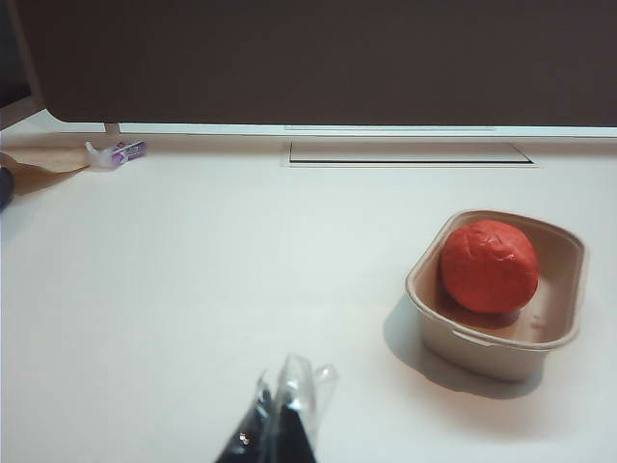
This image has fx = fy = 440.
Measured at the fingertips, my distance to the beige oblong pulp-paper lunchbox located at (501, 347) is eight inches.
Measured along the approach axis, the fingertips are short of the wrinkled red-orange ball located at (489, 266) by eight inches.
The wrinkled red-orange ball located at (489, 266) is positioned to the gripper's right.
